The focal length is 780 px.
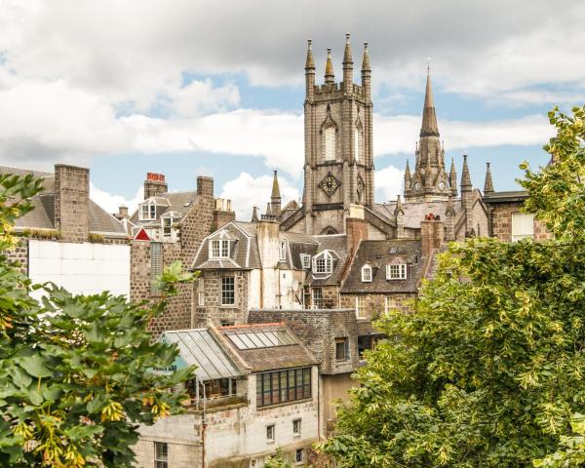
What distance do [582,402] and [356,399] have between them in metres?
7.88

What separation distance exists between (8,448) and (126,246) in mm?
38434

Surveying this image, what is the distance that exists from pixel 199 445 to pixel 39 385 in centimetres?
2808

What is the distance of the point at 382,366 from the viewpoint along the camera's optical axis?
29.4 m

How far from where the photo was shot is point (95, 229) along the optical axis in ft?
147

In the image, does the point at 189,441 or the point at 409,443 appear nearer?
the point at 409,443

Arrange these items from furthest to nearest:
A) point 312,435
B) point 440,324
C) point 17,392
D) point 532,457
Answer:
point 312,435 → point 440,324 → point 532,457 → point 17,392

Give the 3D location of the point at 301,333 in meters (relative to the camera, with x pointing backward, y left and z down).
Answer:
(-45.47, -0.54, 5.80)

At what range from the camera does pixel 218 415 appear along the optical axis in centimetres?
3709

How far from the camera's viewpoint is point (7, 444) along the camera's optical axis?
326 inches

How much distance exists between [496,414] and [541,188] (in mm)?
5599

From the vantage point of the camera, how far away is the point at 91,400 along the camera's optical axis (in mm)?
9102

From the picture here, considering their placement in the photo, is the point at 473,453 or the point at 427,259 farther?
the point at 427,259

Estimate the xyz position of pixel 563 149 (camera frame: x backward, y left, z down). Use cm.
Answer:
(-1959, -677, -211)

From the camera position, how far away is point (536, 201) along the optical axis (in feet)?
63.7

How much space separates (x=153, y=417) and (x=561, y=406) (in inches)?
353

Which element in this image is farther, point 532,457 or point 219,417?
point 219,417

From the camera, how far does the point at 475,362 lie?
19656 millimetres

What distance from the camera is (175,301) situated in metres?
51.9

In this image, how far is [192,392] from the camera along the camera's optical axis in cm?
3816

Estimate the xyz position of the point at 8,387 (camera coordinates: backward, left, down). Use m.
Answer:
(-8.78, 3.19, 1.72)

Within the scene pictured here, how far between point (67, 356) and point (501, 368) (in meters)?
11.1

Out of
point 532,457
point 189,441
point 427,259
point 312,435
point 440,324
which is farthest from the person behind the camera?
point 427,259
